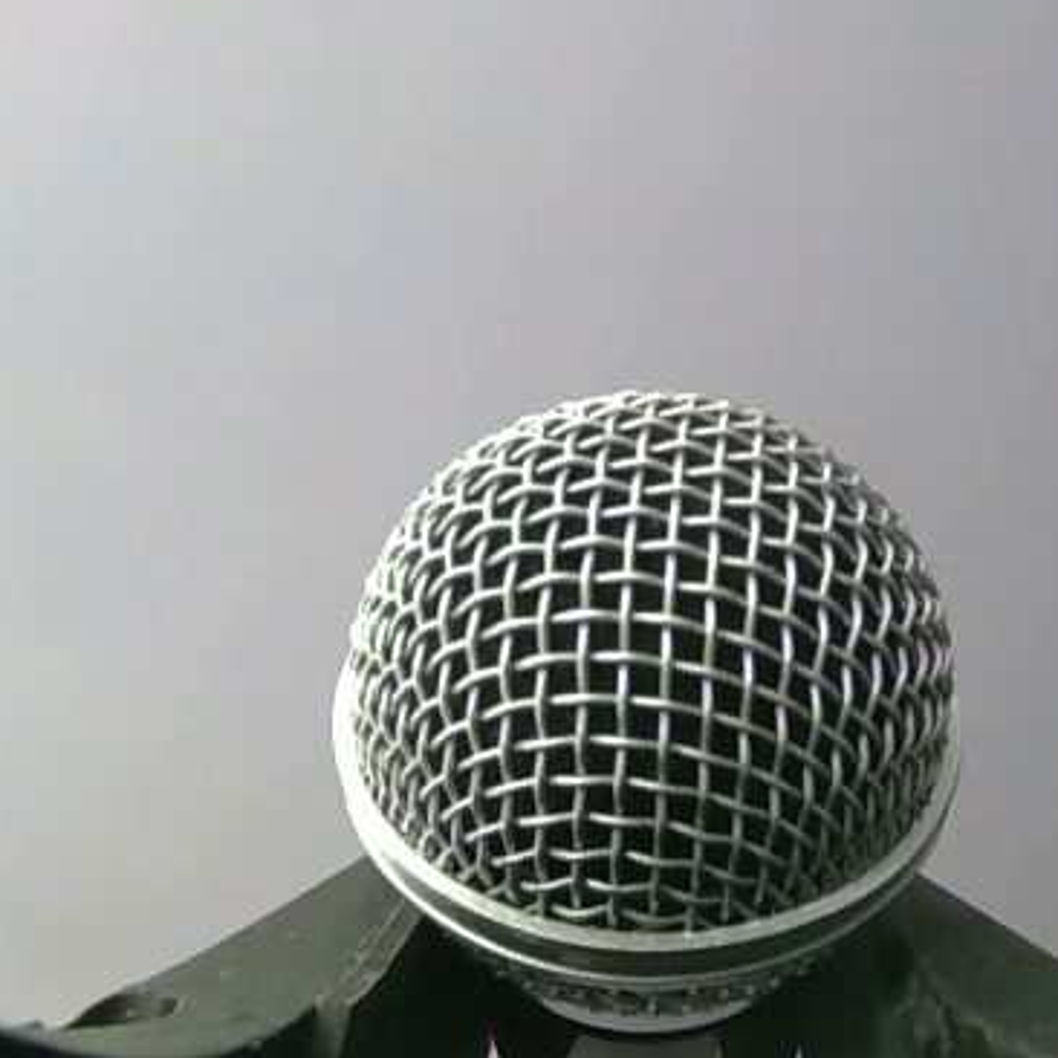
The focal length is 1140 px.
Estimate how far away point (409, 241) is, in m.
0.558
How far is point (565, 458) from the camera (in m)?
0.086
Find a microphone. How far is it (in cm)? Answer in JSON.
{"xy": [646, 706], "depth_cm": 8.0}
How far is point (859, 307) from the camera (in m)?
0.591
